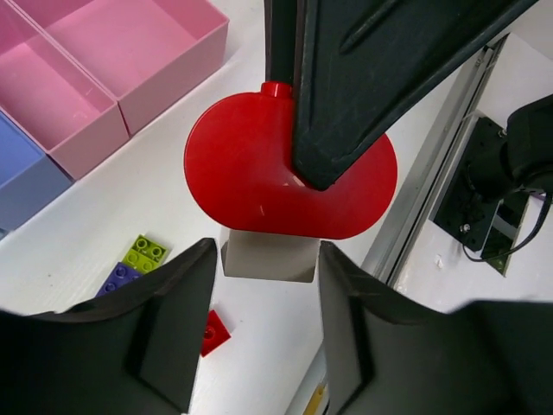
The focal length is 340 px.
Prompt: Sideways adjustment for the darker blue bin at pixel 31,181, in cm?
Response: 20.5 to the left

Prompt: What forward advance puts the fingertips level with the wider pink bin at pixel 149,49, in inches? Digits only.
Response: 12.6

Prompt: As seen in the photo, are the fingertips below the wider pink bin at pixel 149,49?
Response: yes

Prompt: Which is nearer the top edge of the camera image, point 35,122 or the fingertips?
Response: point 35,122

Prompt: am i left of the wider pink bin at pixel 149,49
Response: no

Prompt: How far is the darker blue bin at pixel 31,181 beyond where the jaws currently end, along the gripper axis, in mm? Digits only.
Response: 119

